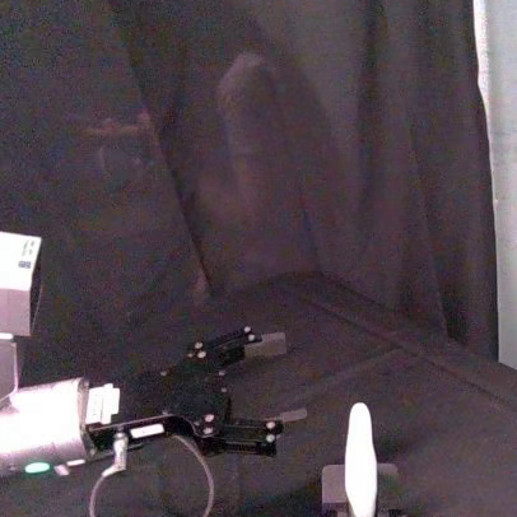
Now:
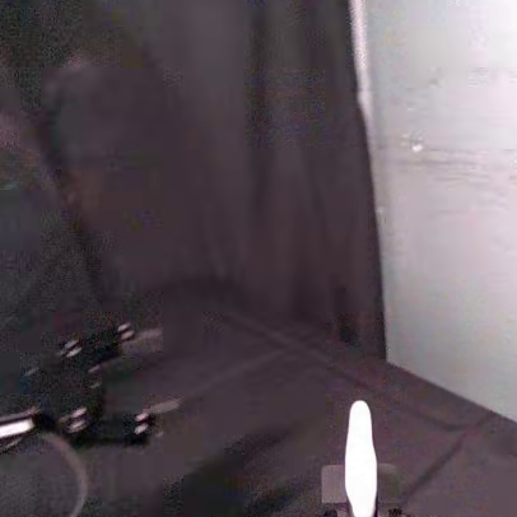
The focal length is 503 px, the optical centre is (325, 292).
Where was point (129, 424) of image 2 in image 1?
[259, 432]
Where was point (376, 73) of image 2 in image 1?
[495, 53]
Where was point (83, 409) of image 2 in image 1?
[213, 414]
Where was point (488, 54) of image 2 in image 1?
out of view
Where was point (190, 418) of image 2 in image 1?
[307, 420]
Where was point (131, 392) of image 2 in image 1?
[247, 390]
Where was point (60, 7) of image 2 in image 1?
[179, 8]
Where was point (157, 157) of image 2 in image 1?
[267, 152]
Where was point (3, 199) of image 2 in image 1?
[126, 197]
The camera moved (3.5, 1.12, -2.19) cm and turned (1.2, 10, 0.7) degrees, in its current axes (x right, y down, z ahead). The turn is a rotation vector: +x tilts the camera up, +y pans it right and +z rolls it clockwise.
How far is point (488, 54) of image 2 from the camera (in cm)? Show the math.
In image 1: out of view, so can't triangulate
Estimated depth ≈ 67.0 cm
